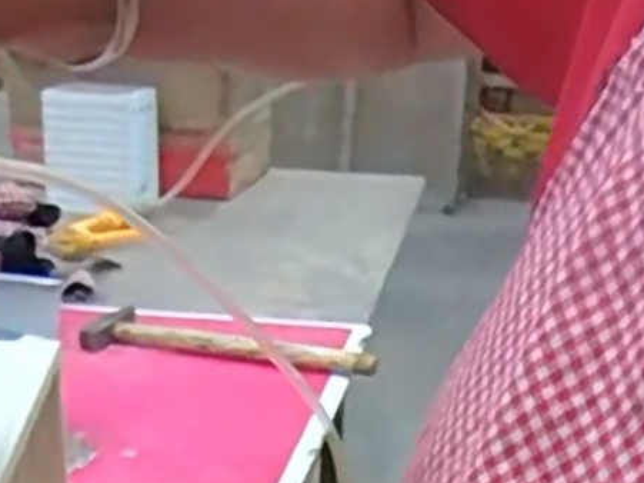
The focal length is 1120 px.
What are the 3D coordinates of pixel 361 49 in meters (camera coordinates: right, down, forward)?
(0.015, -0.070, 0.417)

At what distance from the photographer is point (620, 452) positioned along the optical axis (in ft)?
0.64

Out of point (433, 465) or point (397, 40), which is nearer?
point (433, 465)

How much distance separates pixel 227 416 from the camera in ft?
2.63

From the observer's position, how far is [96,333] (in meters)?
0.95

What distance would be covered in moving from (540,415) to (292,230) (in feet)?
3.69

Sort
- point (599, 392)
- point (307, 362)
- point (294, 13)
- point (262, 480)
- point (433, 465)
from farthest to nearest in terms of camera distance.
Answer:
point (307, 362) → point (262, 480) → point (294, 13) → point (433, 465) → point (599, 392)

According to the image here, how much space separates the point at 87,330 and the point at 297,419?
0.24 meters

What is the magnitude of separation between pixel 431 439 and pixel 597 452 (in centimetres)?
9.1

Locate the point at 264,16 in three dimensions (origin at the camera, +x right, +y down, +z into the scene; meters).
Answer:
(-0.019, -0.076, 0.391)

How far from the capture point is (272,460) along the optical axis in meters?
0.72

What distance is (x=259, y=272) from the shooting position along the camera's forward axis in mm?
1166

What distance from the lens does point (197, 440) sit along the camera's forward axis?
0.76m

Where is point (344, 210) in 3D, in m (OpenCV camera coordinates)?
(0.029, -0.038, 1.424)

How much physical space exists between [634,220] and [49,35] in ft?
0.61

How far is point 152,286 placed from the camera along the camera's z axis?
3.833 ft

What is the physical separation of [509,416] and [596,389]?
0.02 meters

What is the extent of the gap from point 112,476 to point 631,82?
0.53 meters

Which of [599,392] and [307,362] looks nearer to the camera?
[599,392]

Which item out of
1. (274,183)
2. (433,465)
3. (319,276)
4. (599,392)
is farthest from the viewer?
(274,183)

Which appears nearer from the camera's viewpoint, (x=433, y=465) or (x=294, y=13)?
(x=433, y=465)

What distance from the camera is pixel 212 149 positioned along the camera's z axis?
1.49 meters

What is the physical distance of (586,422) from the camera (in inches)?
7.99
